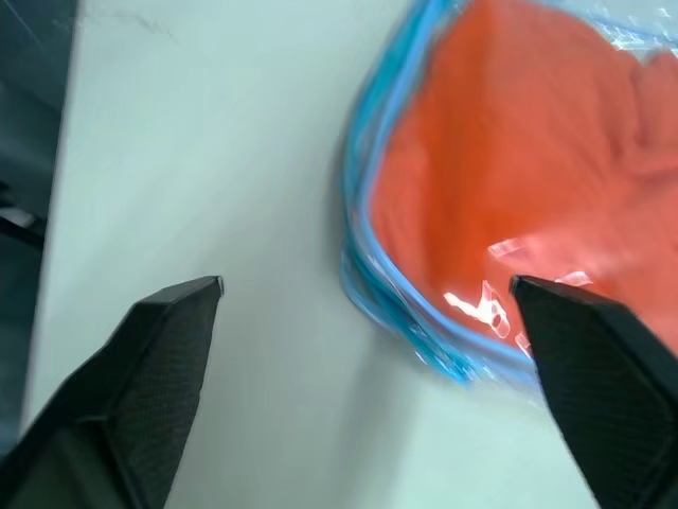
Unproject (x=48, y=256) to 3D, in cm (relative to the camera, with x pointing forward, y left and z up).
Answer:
(18.6, 12.8, -0.1)

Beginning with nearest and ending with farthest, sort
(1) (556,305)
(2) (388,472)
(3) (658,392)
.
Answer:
(3) (658,392)
(1) (556,305)
(2) (388,472)

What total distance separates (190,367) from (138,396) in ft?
0.056

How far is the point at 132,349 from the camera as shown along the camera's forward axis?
0.065 meters

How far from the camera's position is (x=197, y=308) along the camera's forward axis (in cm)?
8.1

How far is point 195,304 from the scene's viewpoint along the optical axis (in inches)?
3.16

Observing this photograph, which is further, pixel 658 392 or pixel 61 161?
pixel 61 161

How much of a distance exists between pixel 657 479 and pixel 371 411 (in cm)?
12.1

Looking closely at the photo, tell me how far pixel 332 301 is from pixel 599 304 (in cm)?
12.4

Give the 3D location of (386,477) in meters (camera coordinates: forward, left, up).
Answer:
(0.163, -0.021, -0.088)

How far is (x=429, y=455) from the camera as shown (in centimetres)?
16.7

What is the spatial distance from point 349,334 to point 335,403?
29 mm

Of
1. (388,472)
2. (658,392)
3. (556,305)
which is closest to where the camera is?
(658,392)

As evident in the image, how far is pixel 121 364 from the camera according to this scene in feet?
0.206

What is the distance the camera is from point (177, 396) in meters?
0.074

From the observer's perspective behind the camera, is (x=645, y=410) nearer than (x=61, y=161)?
Yes

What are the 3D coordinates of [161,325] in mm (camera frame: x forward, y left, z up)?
(69, 29, -12)

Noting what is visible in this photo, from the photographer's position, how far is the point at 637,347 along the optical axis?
0.065 m

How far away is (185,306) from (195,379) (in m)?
0.016

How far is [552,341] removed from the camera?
86 millimetres

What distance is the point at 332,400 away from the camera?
0.569 ft
